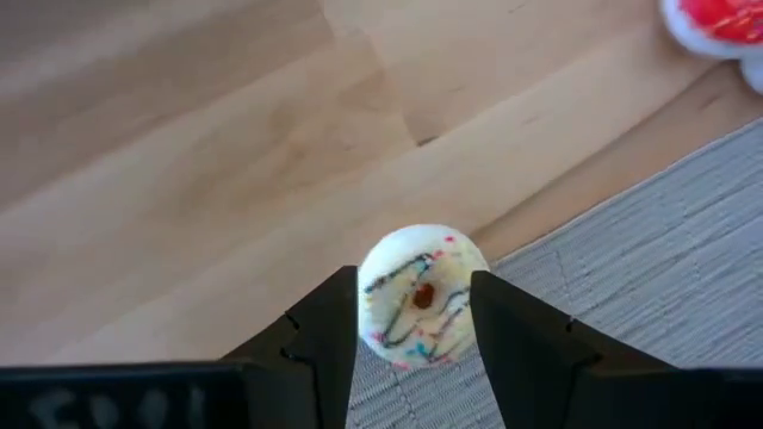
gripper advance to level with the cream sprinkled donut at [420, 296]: 1 centimeter
